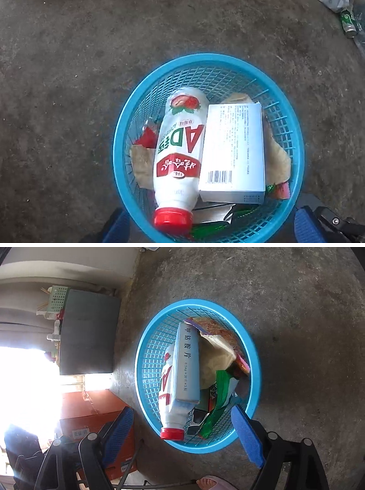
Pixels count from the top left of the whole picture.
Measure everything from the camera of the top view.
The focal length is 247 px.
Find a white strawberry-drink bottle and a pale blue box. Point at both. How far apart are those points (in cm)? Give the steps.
White strawberry-drink bottle: at (178, 157), depth ≈ 27.3 cm
Pale blue box: at (234, 153), depth ≈ 28.6 cm
Offset in the image plane ≈ 6.4 cm
Depth offset = 28.6 - 27.3 = 1.3 cm
Total distance = √(offset in the image plane² + depth offset²) = √(6.4² + 1.3²) = 6.5 cm
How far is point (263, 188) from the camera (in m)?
0.26
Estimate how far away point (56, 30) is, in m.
0.40
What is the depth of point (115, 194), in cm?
43.6
